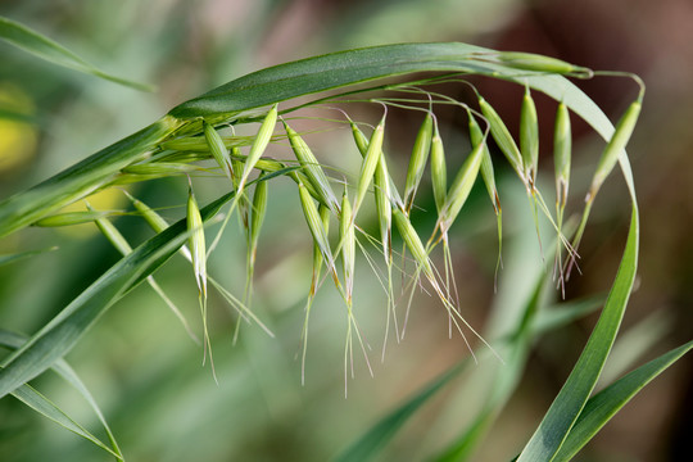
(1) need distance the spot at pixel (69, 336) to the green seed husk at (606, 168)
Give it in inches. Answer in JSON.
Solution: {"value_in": 5.1}
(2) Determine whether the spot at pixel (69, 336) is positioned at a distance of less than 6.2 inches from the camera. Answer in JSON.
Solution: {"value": false}
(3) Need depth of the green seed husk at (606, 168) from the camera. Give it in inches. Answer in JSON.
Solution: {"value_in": 8.9}
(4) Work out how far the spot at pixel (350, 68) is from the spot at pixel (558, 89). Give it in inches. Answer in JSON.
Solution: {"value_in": 2.0}
